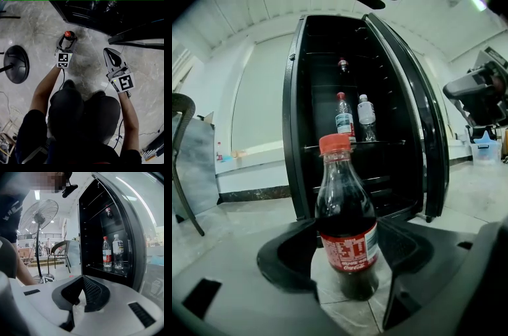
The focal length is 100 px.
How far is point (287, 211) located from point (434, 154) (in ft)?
2.227

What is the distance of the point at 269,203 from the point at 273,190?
128 mm

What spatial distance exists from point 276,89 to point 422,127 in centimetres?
142.9

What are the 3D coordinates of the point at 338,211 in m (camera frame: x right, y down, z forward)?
(-0.002, 0.035, 0.075)

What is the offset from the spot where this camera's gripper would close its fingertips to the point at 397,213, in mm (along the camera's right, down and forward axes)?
(148, 80, 135)

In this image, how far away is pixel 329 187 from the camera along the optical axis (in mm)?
85

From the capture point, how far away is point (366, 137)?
0.359m

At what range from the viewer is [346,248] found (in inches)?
2.71

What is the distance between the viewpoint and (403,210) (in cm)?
24.7

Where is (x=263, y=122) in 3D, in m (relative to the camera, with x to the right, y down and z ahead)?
(-0.834, -0.490, 0.880)

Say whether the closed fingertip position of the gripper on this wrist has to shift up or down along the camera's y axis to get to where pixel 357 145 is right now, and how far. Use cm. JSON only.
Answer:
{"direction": "up", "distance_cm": 11.4}

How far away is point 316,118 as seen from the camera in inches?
19.86

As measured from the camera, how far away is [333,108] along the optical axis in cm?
51.5

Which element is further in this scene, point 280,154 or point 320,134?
point 280,154

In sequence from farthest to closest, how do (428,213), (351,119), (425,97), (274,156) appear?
(274,156) → (351,119) → (428,213) → (425,97)

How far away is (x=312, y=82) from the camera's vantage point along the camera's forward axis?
1.579 feet

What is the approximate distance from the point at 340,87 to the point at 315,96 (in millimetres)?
161

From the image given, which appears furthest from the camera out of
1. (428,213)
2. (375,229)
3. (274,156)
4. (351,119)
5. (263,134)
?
(263,134)

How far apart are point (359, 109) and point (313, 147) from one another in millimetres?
248

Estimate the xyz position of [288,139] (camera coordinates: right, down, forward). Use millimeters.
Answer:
(-111, -61, 197)

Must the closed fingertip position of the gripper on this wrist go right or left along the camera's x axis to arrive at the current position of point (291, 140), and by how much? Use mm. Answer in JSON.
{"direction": "left", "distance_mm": 119}

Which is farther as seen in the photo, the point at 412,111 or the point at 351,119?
the point at 351,119

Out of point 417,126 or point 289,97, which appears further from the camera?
point 417,126

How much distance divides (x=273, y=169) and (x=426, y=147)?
3.079ft

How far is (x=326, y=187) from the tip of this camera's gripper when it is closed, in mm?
50

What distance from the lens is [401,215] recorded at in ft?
0.806

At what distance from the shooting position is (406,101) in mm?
242
